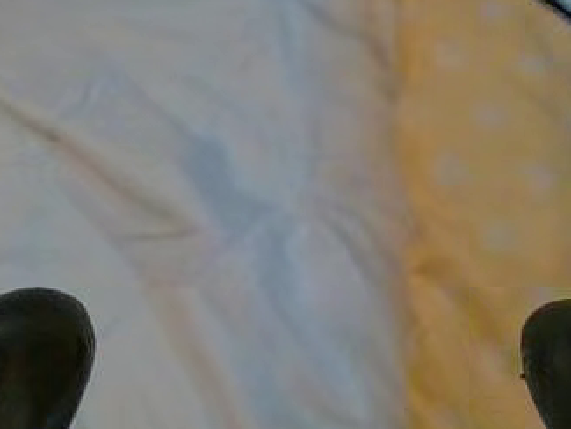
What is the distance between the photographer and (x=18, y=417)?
2.95 inches

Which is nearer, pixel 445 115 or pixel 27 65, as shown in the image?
pixel 445 115

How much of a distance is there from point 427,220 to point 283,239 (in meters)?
0.062

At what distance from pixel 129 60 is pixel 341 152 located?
12.4 cm

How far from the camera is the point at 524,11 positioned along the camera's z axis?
0.295m

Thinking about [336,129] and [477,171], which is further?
[336,129]

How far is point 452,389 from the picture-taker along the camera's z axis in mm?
237

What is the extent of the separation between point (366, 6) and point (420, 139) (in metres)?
0.104

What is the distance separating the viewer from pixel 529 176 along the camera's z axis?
24.8 centimetres

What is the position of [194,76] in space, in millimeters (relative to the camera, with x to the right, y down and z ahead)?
(-44, -66, 346)

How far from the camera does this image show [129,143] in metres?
0.331

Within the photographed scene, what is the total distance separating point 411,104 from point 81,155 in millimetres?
153

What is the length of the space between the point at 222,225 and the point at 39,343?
216 millimetres

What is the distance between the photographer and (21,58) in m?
0.373

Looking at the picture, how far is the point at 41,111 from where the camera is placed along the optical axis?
35.1cm

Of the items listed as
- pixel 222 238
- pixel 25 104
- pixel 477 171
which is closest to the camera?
pixel 477 171

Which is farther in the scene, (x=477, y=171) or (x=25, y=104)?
(x=25, y=104)

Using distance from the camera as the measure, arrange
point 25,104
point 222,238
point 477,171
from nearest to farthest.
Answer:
point 477,171, point 222,238, point 25,104

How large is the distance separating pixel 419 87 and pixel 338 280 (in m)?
0.083

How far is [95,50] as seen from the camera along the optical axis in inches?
14.44

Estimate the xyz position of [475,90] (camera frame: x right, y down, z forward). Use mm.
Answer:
(71, -46, 275)

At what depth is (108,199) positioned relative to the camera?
0.316 metres

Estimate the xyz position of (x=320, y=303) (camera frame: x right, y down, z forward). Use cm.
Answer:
(1.3, 3.5, 27.6)
